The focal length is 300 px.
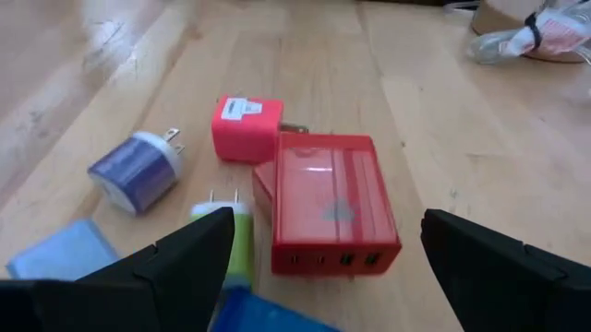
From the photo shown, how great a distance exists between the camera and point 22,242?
148 millimetres

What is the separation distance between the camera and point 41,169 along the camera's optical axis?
17.9 cm

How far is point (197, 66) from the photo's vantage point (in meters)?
0.269

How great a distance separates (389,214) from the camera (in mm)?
113

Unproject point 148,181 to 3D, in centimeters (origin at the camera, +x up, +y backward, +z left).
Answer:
(-0.7, -15.6, 7.8)

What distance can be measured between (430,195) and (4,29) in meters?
0.410

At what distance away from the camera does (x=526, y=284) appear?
6.2cm

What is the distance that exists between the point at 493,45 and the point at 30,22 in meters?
0.474

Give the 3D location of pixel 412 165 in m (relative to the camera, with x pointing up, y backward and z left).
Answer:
(0.001, -0.204, -0.079)

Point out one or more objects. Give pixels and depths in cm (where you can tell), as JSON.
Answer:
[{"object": "purple plug", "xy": [137, 171], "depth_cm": 15.1}, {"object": "red block", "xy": [333, 203], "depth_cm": 11.4}, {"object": "green plug", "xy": [235, 244]}, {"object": "pink charger", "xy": [246, 129], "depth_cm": 17.4}]

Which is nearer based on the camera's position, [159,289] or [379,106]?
[159,289]

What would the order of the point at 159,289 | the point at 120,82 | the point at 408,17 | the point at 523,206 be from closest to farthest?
the point at 159,289, the point at 523,206, the point at 120,82, the point at 408,17

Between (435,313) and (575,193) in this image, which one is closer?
(435,313)

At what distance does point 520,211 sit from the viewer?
0.184 meters

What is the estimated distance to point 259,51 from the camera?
0.298 metres

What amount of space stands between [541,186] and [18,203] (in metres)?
0.321

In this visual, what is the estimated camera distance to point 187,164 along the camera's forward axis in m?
0.191

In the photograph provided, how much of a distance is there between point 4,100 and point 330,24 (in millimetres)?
315
